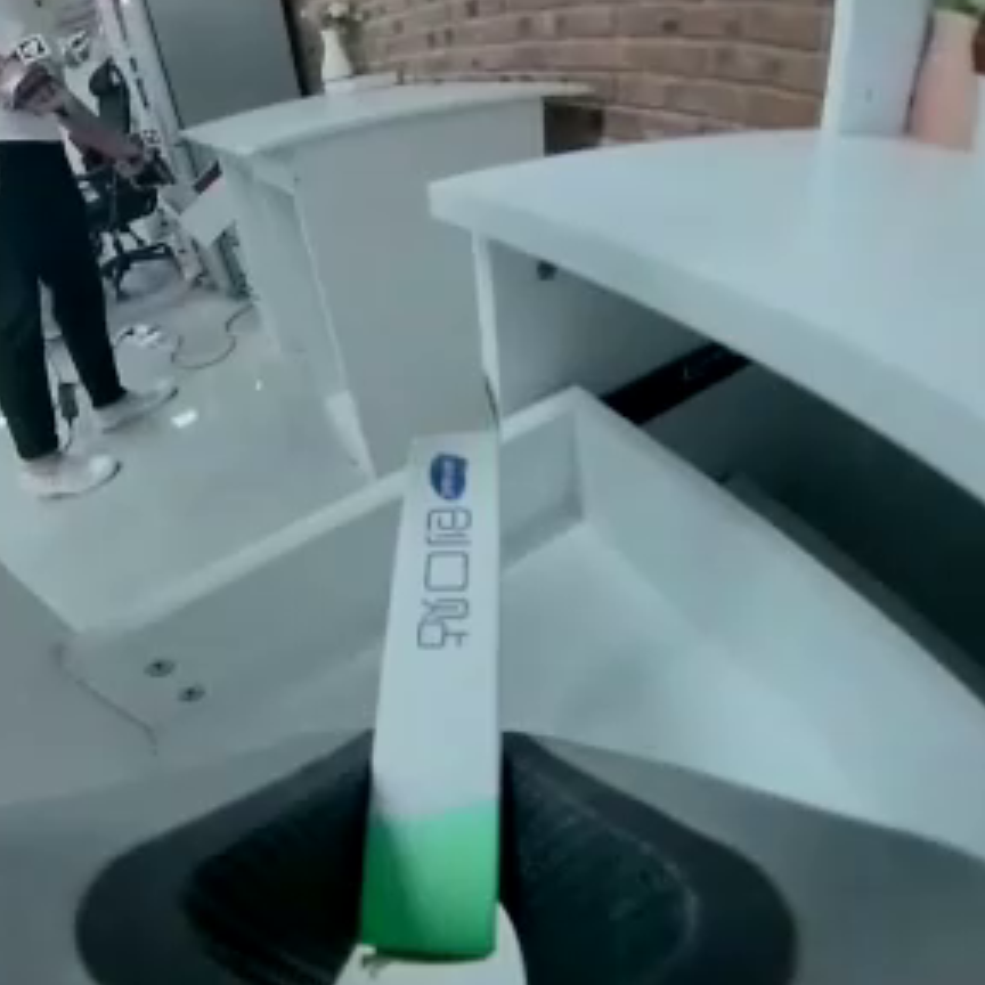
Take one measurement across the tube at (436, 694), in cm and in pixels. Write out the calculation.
True size ≈ 2.4 cm
Opposite edges: (377, 693), (497, 697)
Size in the image = √((497 − 377)² + (697 − 693)²) = 120 px
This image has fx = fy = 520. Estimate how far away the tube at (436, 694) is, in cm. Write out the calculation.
Distance from the camera = focal length × true size / size in the image = 520 × 2.4 / 120 = 10.4 cm
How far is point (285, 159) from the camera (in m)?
0.653
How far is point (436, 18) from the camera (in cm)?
105.0
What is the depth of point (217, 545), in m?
1.122
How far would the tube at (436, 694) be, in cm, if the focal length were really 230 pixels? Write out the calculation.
Distance from the camera = focal length × true size / size in the image = 230 × 2.4 / 120 = 4.6 cm
